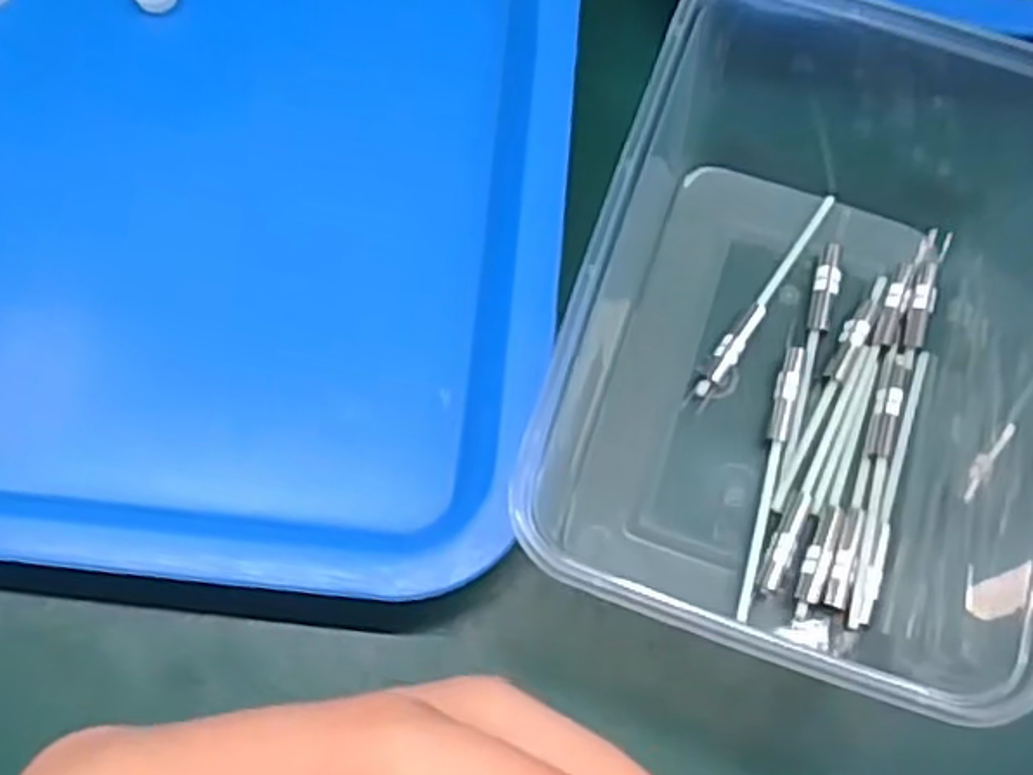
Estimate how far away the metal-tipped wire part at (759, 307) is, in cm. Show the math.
Edge pixels: (823, 197), (702, 401)
True size ≈ 6.9 cm
Apparent size = √((823 − 702)² + (401 − 197)²) = 237 px
Focal length ≈ 1000 px
Depth = focal length × true size / apparent size = 1000 × 6.9 / 237 = 29.1 cm
